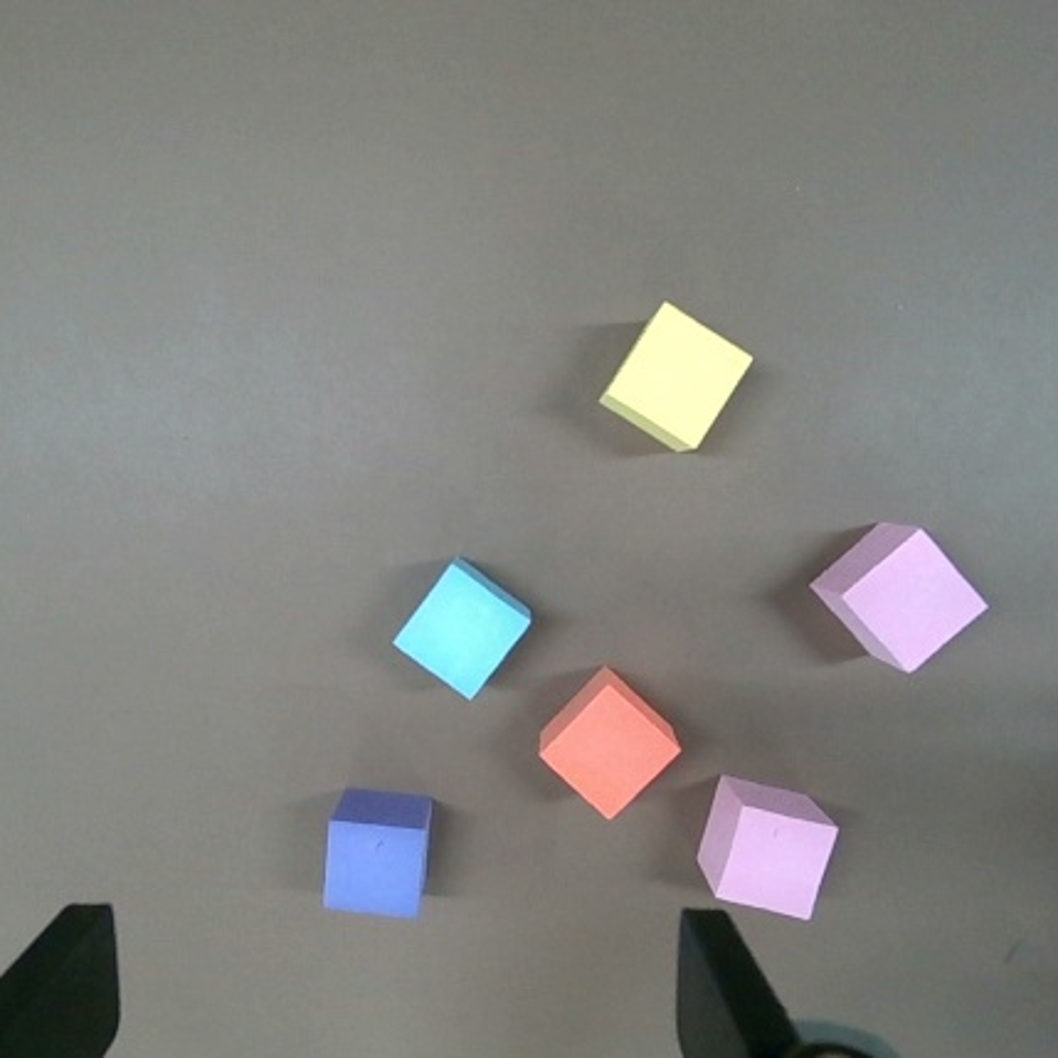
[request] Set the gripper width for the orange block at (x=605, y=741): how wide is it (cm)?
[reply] Approx. 6.5cm.
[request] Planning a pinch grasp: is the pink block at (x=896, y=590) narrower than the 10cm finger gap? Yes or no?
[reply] Yes.
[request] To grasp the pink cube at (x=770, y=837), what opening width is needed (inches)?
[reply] Approx. 2.9in.
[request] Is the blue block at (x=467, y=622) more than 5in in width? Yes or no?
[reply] No.
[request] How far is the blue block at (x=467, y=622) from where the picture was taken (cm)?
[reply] Approx. 57.4cm.
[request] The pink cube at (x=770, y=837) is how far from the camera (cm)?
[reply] Approx. 58.0cm.
